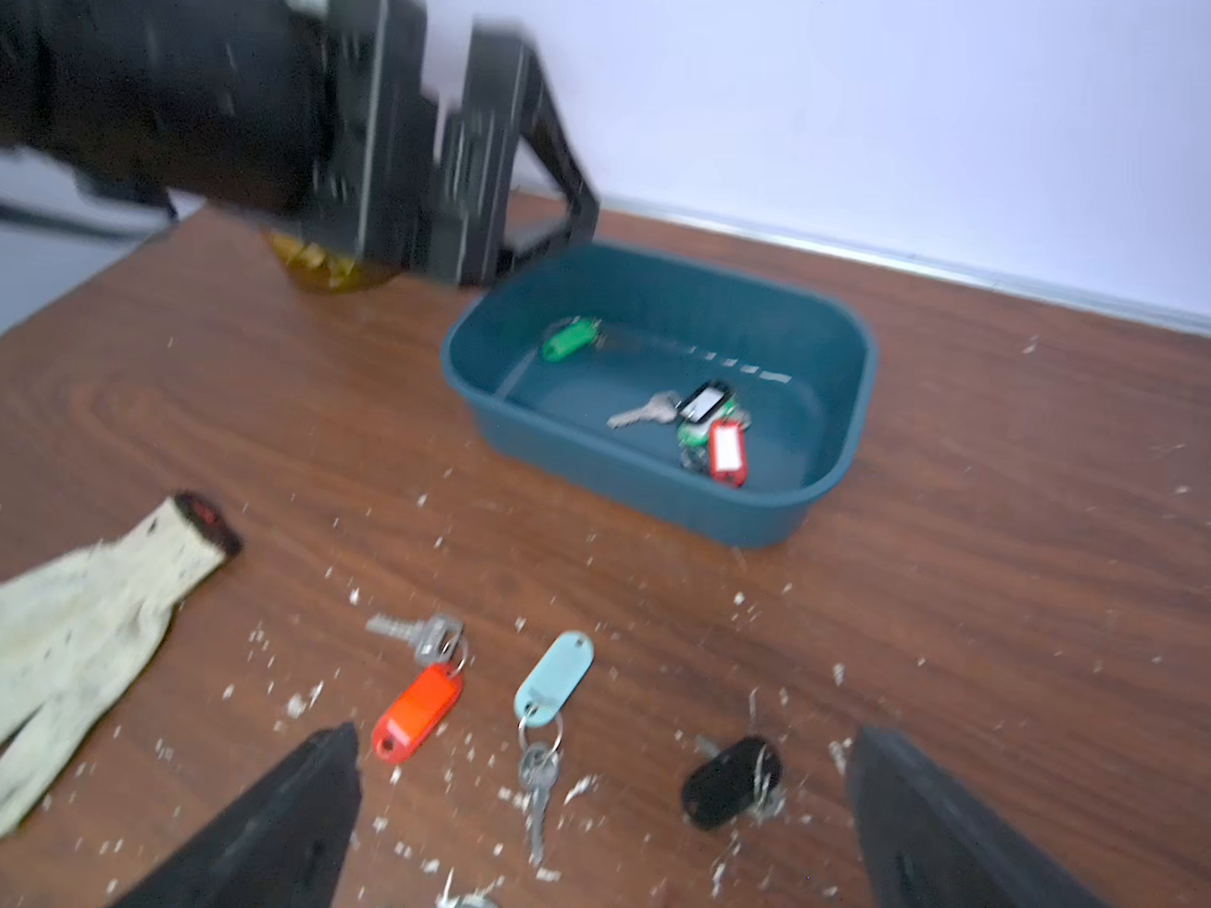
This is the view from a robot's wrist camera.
the black-tagged key at x=720, y=790 estimated length (m):
0.049
camera depth of the black-tagged key at x=720, y=790 (m):
0.242
